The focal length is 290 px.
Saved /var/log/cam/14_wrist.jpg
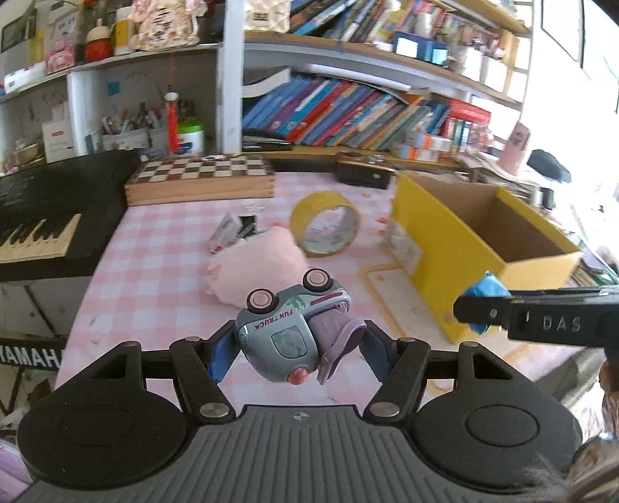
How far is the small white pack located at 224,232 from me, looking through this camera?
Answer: 37.8 cm.
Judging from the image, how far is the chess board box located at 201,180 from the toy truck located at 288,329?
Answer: 44.3 cm.
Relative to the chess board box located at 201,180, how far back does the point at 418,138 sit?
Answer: 23.1 cm.
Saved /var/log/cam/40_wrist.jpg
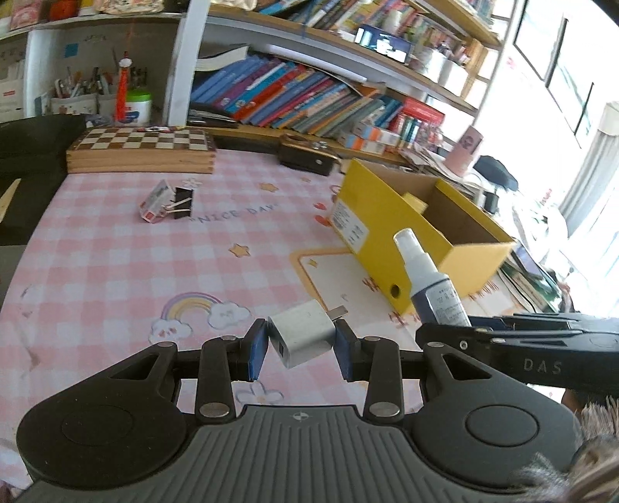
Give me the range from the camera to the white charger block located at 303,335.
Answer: 13.4 cm.
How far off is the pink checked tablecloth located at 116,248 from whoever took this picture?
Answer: 30.2 cm.
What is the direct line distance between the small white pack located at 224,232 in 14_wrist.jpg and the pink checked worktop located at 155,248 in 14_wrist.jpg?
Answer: 11.5 cm.
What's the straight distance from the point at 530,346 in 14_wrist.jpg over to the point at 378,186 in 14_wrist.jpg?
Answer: 47.1 cm.
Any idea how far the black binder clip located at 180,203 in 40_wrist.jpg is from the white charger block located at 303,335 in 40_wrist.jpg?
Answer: 30.6 cm.
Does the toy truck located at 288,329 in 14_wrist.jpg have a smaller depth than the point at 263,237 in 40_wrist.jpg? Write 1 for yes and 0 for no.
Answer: 1
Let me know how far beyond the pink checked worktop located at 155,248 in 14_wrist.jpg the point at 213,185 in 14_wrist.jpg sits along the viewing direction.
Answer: 11.3 cm.
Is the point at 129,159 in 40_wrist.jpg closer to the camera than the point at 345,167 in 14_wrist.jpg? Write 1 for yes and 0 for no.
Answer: 1
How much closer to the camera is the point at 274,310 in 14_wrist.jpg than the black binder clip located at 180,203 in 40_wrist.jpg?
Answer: 24.1 cm.
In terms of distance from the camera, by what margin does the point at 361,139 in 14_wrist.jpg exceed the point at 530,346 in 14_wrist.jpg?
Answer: 47.5 cm.
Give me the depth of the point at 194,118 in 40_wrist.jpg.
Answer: 58.7 cm.
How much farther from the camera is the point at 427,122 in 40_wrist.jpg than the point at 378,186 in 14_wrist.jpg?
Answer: 24.3 cm.
